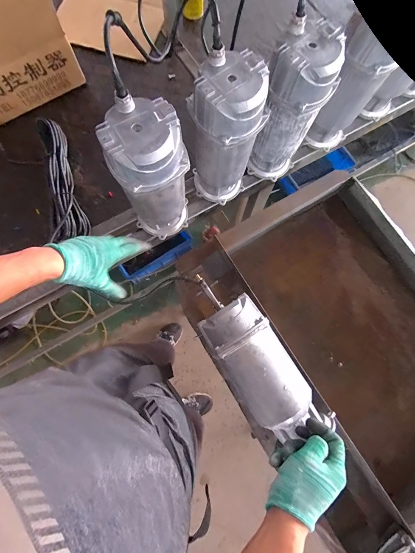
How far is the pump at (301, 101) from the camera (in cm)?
56.7
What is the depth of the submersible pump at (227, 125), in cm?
54.7
